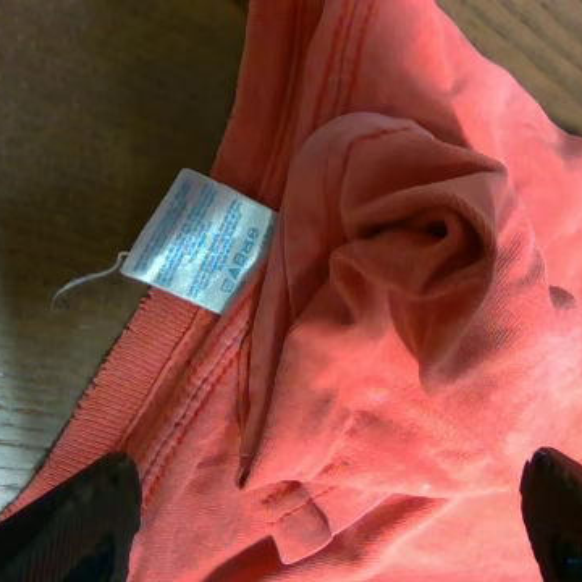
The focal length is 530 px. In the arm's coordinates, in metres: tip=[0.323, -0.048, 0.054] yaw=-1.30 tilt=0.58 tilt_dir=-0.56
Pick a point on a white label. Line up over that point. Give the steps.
White label: pixel (204, 241)
Spot straight below the gripper: (242, 401)
Error right in the picture: about -0.010 m
Error up in the picture: about 0.044 m
Picture right, in the arm's axes = (cos(yaw), sin(yaw)) = (cos(-1.30), sin(-1.30)) = (0.267, -0.964)
Picture up, in the arm's axes = (-sin(yaw), cos(yaw)) = (0.964, 0.267)
Move = error right * picture right + error up * picture up = -0.010 * (0.267, -0.964) + 0.044 * (0.964, 0.267) = (0.040, 0.021) m
Target = tip + move = (0.323, -0.048) + (0.040, 0.021) = (0.363, -0.027) m
Distance to move = sqrt(0.040^2 + 0.021^2) = 0.045 m
Lined up already (within 0.02 m)? 0.045 >= 0.02, so no
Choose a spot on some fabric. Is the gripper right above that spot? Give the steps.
Fabric: pixel (492, 312)
Spot straight below the gripper: (242, 401)
Error right in the picture: about 0.053 m
Error up in the picture: about 0.027 m
Picture right, in the arm's axes = (cos(yaw), sin(yaw)) = (cos(-1.30), sin(-1.30)) = (0.267, -0.964)
Picture up, in the arm's axes = (-sin(yaw), cos(yaw)) = (0.964, 0.267)
Move = error right * picture right + error up * picture up = 0.053 * (0.267, -0.964) + 0.027 * (0.964, 0.267) = (0.040, -0.044) m
Target = tip + move = (0.323, -0.048) + (0.040, -0.044) = (0.363, -0.092) m
Distance to move = sqrt(0.040^2 + (-0.044)^2) = 0.059 m
Lined up (within 0.02 m)? 0.059 >= 0.02, so no
